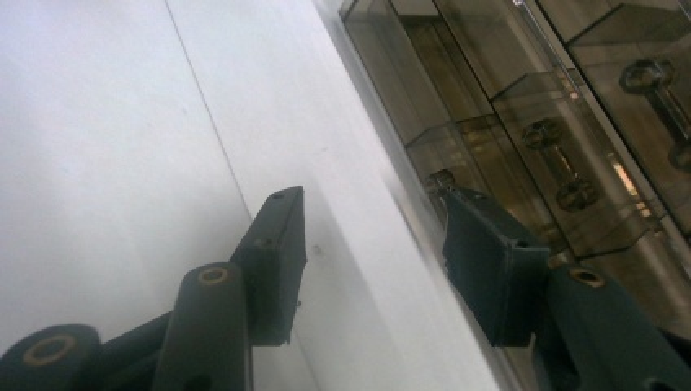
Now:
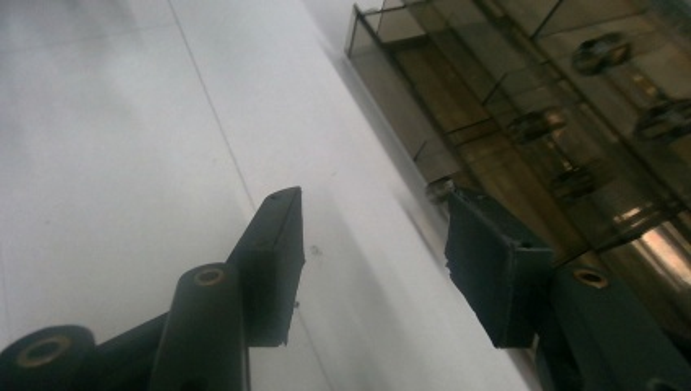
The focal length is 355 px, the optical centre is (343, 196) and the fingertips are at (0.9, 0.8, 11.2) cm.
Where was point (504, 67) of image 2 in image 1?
[522, 66]
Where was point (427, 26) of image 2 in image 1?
[444, 7]
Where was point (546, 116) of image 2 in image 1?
[562, 124]
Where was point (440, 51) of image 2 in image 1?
[451, 34]
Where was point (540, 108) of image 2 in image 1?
[556, 114]
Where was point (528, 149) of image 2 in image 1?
[541, 154]
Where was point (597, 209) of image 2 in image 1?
[597, 220]
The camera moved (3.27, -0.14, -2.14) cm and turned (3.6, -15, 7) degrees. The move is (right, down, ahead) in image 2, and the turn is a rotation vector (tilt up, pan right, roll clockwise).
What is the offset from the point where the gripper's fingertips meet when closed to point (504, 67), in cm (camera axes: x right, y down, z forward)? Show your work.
Match in image 1: (522, 66)
Lens distortion: small
With the camera's turn undone = (522, 66) rotated by (-3.6, 15, -7) degrees = (632, 39)
Disparity in x = 632 - 504 = 128 px
Pixels from centre = 632 - 343 = 289 px
Depth = (focal length * move right - pixels from centre * move ahead) / disparity = (355 * 3.27 - 289 * (-2.14)) / 128 = (1160.85 - (-618.46)) / 128 = 1779.31 / 128 = 13.9 cm
Right of the camera = (x - centre x) * depth / focal length = (504 - 343) * 13.9 / 355 = 6.3 cm
Down from the camera = (y - centre y) * depth / focal length = (67 - 196) * 13.9 / 355 = -5.1 cm
From the fingertips = (right, down, depth) - fingertips = (6.3, -5.1, 13.9) - (0.9, 0.8, 11.2) = (5.4, -5.9, 2.7) cm
If I closed now, would that point be between the fingertips? no
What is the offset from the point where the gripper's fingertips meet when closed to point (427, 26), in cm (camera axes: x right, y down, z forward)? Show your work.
Match in image 1: (444, 7)
Lens distortion: small
With the camera's turn undone = (444, 7) rotated by (-3.6, 15, -7) degrees = (524, -1)
Disparity in x = 524 - 427 = 97 px
Pixels from centre = 524 - 343 = 181 px
Depth = (focal length * move right - pixels from centre * move ahead) / disparity = (355 * 3.27 - 181 * (-2.14)) / 97 = (1160.85 - (-387.34)) / 97 = 1548.19 / 97 = 16.0 cm
Right of the camera = (x - centre x) * depth / focal length = (427 - 343) * 16.0 / 355 = 3.8 cm
Down from the camera = (y - centre y) * depth / focal length = (26 - 196) * 16.0 / 355 = -7.7 cm
From the fingertips = (right, down, depth) - fingertips = (3.8, -7.7, 16.0) - (0.9, 0.8, 11.2) = (2.9, -8.5, 4.8) cm
If I closed now, would that point be between the fingertips? no
